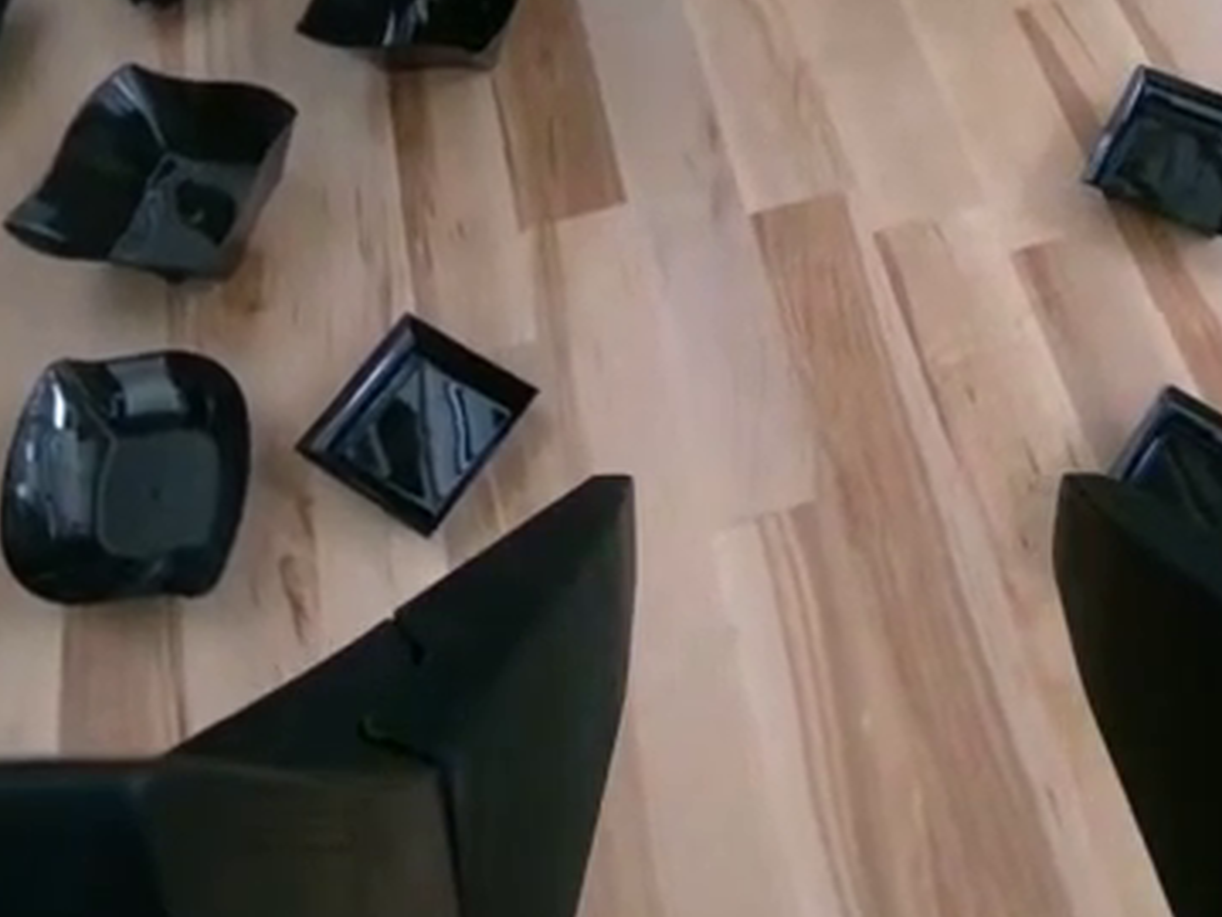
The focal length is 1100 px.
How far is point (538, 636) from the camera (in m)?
0.072
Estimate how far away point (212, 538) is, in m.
0.361
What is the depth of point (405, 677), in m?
0.065
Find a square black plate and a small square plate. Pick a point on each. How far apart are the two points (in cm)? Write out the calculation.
Square black plate: at (422, 412), depth ≈ 38.6 cm
Small square plate: at (1199, 460), depth ≈ 36.1 cm
Gap across the image ≈ 26.4 cm
Depth gap = 38.6 - 36.1 = 2.5 cm
Straight-line distance = √(gap across the image² + depth gap²) = √(26.4² + 2.5²) = 26.5 cm
